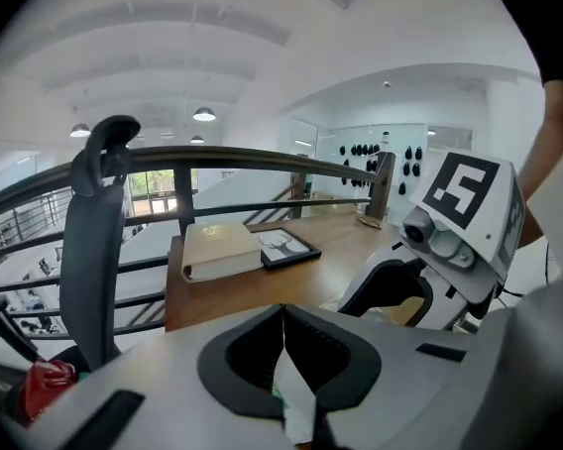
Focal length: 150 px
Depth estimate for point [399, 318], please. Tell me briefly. 18.1cm from the camera.
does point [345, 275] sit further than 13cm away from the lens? Yep.
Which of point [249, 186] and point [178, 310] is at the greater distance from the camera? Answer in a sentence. It's point [249, 186].
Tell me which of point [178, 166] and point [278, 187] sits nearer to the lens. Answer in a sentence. Point [178, 166] is nearer.
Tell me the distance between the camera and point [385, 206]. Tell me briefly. Depth: 138.5cm.
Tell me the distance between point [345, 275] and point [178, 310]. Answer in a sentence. I get 32.2cm.
